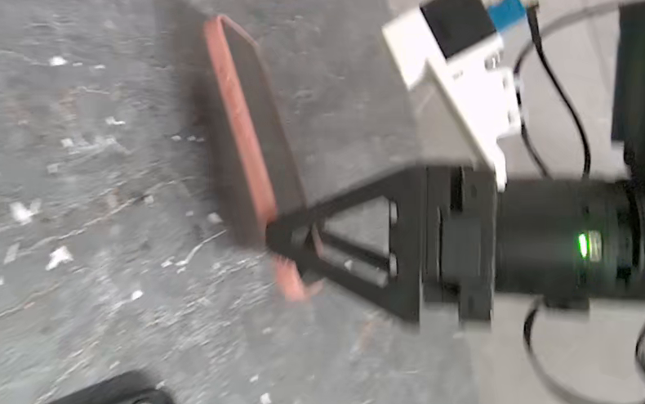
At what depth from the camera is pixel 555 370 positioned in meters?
0.668

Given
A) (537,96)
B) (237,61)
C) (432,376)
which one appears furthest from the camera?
(537,96)

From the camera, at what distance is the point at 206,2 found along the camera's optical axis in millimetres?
362

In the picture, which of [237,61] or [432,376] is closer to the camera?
[237,61]

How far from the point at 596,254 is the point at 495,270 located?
0.038 meters

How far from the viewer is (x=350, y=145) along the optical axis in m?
0.504

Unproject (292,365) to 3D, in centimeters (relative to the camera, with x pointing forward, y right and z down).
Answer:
(35.4, -2.2, 9.8)

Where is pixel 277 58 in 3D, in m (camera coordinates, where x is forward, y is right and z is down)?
(0.427, -0.038, -0.103)

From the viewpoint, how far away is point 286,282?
0.294m

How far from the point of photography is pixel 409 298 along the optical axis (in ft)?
0.813

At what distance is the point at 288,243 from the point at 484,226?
0.284 ft

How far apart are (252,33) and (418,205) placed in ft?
0.707

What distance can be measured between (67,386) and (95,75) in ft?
0.470

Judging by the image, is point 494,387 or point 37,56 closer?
point 37,56

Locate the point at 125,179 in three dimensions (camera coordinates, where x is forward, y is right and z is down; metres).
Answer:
(0.266, -0.101, -0.011)

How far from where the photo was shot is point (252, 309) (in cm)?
33.2

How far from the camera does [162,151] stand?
0.293 meters

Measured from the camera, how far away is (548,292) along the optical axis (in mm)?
269

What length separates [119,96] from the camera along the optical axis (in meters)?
0.275

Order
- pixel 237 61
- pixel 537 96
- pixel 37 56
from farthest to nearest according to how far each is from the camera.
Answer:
pixel 537 96 → pixel 237 61 → pixel 37 56

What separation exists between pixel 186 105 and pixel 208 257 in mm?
87

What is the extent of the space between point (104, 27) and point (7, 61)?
67 mm

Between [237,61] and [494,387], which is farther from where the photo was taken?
[494,387]
